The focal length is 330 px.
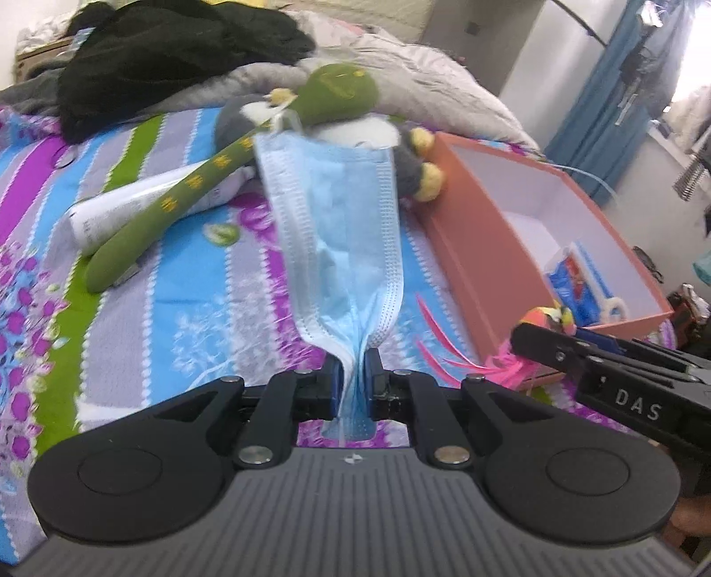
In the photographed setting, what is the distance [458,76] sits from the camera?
3.551 ft

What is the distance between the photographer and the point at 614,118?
4.921 ft

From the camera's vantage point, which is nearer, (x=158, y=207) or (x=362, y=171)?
(x=362, y=171)

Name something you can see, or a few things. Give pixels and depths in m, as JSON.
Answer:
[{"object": "white tube", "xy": [133, 209], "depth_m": 0.285}, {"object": "long green plush", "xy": [213, 178], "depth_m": 0.316}, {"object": "light blue face mask", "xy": [338, 231], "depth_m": 0.168}, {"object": "striped bedspread", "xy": [178, 289], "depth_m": 0.287}]

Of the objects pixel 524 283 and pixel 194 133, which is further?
pixel 194 133

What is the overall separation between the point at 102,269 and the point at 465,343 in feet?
1.232

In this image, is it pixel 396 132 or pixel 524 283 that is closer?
pixel 524 283

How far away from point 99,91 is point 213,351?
0.482 meters

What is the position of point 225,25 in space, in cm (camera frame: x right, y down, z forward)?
(-24.9, -48.7, 46.6)

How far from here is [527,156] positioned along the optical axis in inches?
32.17

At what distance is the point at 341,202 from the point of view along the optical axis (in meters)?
0.170

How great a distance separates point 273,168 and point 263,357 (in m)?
0.180

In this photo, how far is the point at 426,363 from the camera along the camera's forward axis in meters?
0.305

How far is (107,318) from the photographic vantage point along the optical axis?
23.6cm

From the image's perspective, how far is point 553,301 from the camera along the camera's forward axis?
0.244 m

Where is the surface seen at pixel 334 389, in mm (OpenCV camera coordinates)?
(-7, 36, 104)

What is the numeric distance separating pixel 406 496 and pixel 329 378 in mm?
62

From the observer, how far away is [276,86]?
52.5 cm
